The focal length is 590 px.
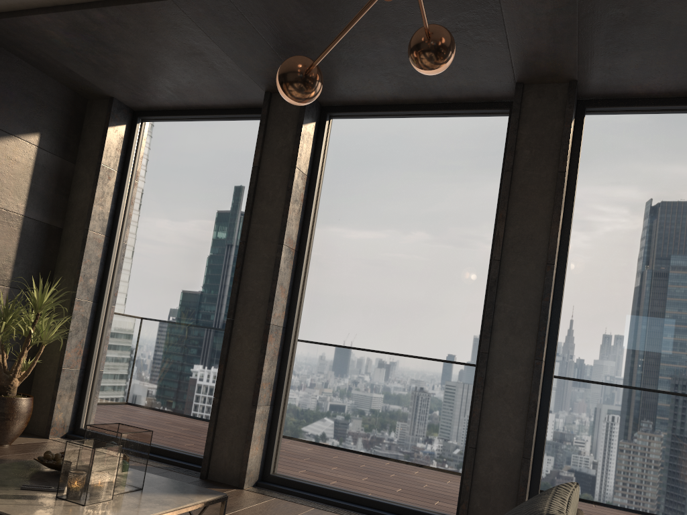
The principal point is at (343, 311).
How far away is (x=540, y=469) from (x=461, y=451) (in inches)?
20.5

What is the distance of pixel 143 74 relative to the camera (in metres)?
4.66

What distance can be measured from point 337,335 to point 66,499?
2.46 meters

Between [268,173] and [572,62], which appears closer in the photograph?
[572,62]

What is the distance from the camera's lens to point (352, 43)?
12.3ft

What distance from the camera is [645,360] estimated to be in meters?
3.69

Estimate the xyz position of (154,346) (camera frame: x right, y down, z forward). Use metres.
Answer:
(-1.62, 0.30, 5.07)

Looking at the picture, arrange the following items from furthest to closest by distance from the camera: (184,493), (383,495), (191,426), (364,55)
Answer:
(191,426) → (383,495) → (364,55) → (184,493)

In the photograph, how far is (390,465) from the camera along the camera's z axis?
4188mm

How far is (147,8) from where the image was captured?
3.71 m

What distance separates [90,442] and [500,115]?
3416 mm

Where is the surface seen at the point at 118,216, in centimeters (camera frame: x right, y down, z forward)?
(-203, -86, 535)

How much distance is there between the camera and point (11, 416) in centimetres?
439

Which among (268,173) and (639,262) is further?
(268,173)

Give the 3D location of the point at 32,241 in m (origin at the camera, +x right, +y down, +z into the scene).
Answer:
(-2.63, -0.59, 5.01)

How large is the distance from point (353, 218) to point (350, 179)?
1.06 ft

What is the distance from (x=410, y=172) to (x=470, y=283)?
97 cm

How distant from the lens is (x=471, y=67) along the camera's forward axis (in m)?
3.82

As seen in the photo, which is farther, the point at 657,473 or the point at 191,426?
the point at 191,426

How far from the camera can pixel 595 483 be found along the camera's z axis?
3.70 m

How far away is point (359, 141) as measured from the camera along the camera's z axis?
4.62 metres

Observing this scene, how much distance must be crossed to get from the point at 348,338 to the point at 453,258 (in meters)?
0.97

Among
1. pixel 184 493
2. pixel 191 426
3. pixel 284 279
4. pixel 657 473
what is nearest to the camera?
pixel 184 493
